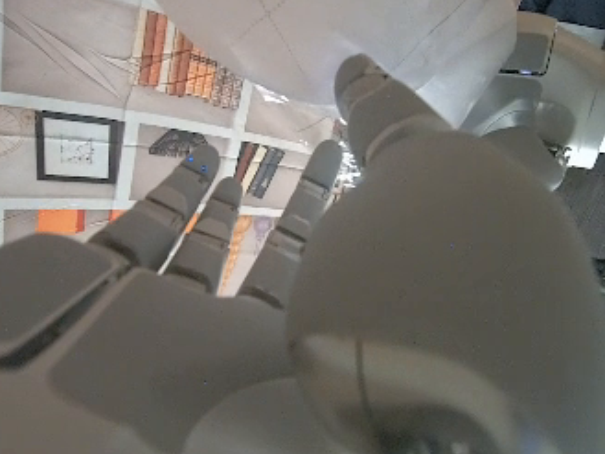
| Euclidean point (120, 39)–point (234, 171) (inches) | 11.0 |
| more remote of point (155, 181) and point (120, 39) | point (155, 181) |
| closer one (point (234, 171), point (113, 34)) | point (113, 34) |
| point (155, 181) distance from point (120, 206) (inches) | 2.7 |
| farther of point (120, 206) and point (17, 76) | point (120, 206) |
